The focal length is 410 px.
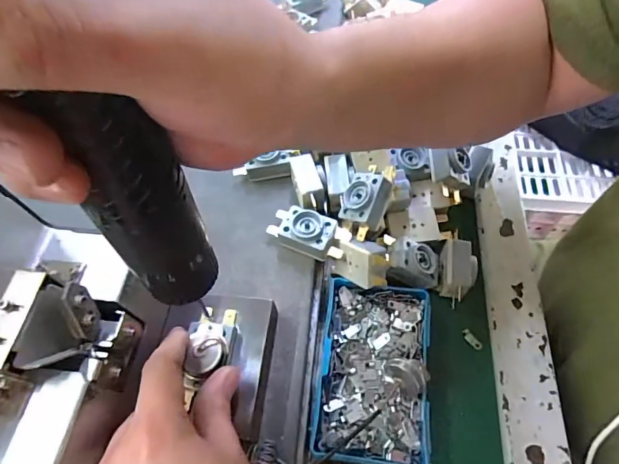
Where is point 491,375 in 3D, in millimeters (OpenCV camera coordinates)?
(127, 100, 286)

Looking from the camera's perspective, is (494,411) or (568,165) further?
(568,165)

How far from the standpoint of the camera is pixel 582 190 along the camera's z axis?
0.604m

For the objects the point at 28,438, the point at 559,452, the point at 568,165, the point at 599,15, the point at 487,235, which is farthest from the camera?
the point at 568,165

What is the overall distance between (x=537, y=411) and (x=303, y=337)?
16.1 cm

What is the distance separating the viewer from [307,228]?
0.292 meters

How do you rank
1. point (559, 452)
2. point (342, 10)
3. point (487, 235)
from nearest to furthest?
point (559, 452)
point (487, 235)
point (342, 10)

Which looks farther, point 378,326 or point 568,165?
point 568,165

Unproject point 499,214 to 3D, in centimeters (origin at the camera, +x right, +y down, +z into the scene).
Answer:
(16.0, -1.5, 34.5)

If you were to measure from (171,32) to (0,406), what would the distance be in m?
0.189

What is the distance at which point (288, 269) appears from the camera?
0.298m

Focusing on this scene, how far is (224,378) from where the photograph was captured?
8.65 inches

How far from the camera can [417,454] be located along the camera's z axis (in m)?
0.252

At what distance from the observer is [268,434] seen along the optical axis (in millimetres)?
241

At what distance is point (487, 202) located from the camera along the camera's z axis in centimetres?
35.0

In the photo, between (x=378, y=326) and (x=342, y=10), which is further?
(x=342, y=10)

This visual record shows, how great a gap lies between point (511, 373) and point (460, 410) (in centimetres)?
4.3

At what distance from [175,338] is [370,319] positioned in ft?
0.450

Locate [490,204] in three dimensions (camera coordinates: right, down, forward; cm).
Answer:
(15.4, -2.4, 34.8)

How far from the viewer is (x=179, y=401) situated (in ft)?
0.605

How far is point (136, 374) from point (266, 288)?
100mm

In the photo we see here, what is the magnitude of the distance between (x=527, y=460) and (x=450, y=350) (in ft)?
0.256

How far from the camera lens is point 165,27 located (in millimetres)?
88
